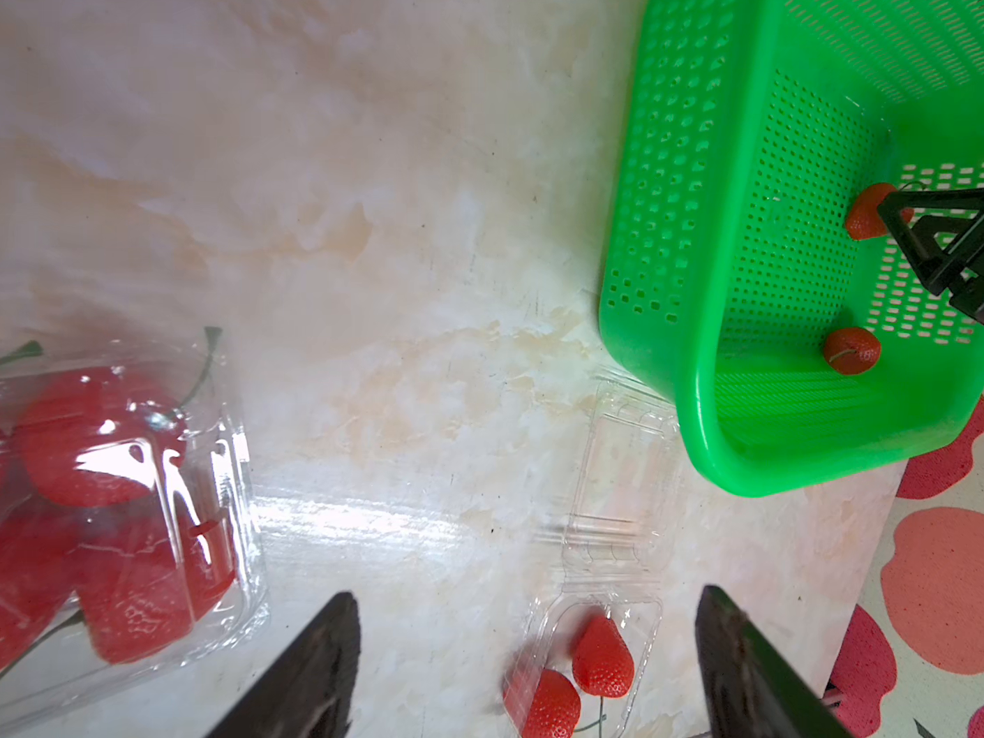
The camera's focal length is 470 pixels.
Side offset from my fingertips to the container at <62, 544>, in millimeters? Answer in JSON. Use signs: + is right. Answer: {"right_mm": -128}
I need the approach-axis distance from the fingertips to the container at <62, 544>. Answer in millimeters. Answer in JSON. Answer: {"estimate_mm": 31}
